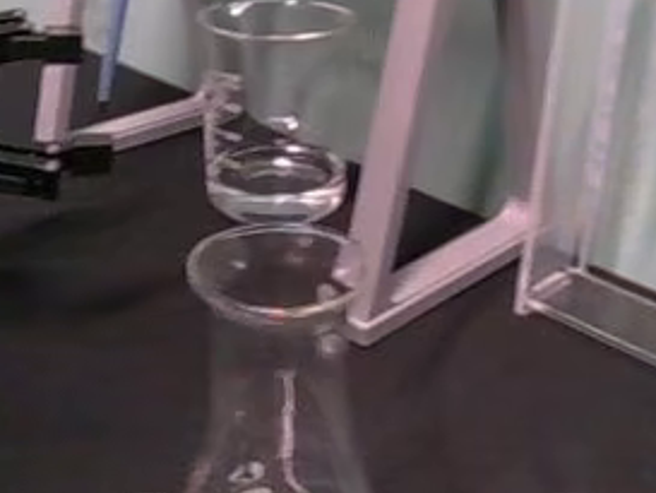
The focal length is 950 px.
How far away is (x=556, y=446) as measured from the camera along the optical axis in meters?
0.399

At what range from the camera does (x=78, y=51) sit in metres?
0.449

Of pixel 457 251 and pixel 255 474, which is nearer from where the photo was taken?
pixel 255 474

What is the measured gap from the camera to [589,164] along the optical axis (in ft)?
1.525

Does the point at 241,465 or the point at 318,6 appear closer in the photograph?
the point at 241,465

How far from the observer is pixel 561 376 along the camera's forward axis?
44.2 cm

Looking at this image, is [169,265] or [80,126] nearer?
[169,265]

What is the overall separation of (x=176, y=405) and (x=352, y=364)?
84mm

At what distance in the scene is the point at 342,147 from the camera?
2.135 ft

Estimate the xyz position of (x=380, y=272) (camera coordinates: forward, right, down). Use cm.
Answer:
(45.1, 2.5, 1.2)

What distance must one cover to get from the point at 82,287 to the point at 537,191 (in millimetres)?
237

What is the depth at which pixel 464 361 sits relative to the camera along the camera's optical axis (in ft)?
1.476

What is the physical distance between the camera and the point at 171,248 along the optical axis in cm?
53.7

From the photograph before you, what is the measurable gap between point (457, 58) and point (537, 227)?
5.62 inches

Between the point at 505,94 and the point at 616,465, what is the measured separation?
0.682ft

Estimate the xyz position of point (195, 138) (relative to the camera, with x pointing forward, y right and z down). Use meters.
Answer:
(0.683, -0.096, -0.078)

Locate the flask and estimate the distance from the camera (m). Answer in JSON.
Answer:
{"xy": [277, 489], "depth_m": 0.229}

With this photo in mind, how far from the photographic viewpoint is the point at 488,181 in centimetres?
58.1
